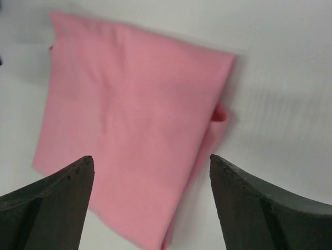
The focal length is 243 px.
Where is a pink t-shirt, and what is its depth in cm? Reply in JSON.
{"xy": [130, 121], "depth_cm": 26.5}
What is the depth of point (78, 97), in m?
0.306
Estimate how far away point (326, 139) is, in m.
0.171
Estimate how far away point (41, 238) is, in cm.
7.8
